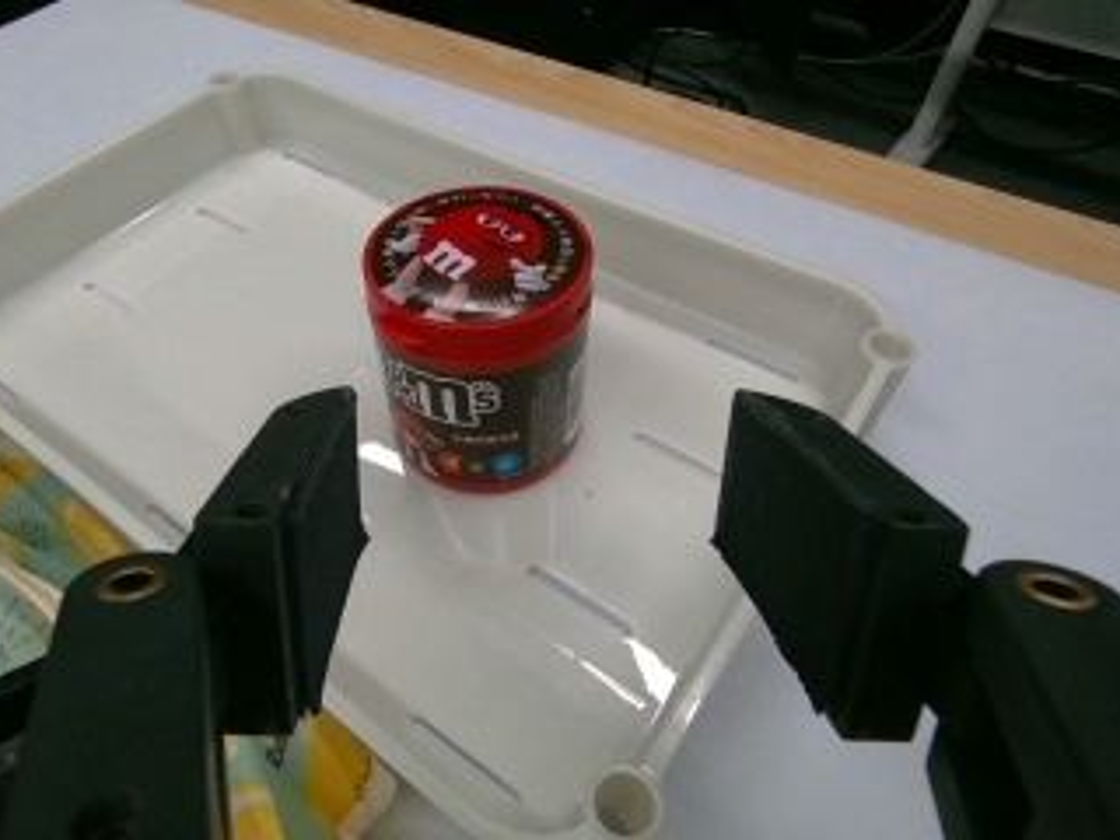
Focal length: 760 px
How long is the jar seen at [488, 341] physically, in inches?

About 3.6 in, I think.

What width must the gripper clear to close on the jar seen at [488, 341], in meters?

Around 0.058 m across.

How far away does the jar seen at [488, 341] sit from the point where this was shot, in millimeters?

Looks like 193 mm.

